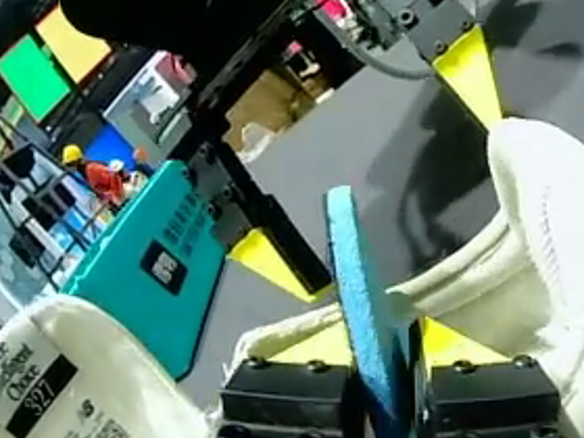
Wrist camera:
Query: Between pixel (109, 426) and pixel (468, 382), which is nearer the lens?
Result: pixel (468, 382)
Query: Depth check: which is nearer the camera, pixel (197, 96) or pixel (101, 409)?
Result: pixel (101, 409)
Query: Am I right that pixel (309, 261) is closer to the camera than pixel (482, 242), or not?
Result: no
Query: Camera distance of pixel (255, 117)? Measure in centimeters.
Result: 313.5 centimeters
